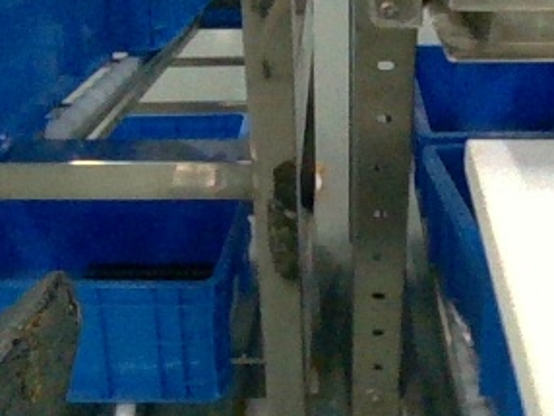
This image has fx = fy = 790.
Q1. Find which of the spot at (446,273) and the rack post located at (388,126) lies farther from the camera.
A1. the spot at (446,273)

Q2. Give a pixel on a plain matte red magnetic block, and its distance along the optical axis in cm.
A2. I can't spot any plain matte red magnetic block.

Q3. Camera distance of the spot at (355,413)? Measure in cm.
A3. 85.4cm

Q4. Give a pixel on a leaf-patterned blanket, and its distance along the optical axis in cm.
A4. There isn't a leaf-patterned blanket in this view.

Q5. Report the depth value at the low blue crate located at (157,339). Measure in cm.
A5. 93.1cm

